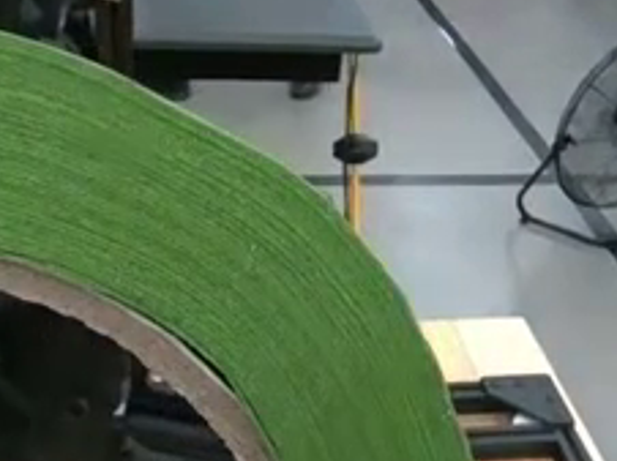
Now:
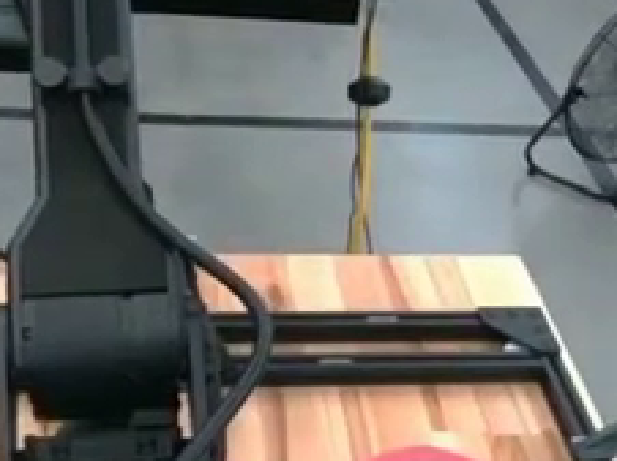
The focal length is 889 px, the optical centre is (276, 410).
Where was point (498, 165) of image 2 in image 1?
[490, 214]
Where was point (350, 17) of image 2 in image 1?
[333, 75]
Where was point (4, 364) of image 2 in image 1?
moved
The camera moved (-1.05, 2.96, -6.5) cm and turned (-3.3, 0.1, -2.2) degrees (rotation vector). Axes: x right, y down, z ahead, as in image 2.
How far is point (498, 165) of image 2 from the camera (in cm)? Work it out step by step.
Same point in image 1: (490, 214)
Lens distortion: small
Corrected for the turn = (490, 214) rotated by (3.3, -0.1, 2.2) degrees = (500, 168)
Disparity in y = 168 - 165 = 3 px, too small to triangulate
Depth ~ 281.1 cm
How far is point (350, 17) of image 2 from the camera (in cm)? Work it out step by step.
Same point in image 1: (333, 75)
Lens distortion: small
Corrected for the turn = (333, 75) rotated by (3.3, -0.1, 2.2) degrees = (347, 18)
Disparity in x = 347 - 350 = -3 px, too small to triangulate
Depth ~ 107.0 cm
